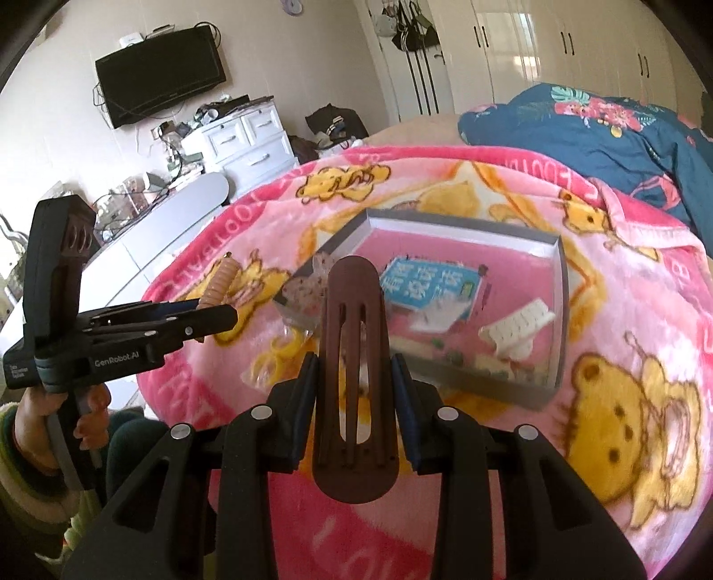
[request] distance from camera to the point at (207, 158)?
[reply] 114.0 cm
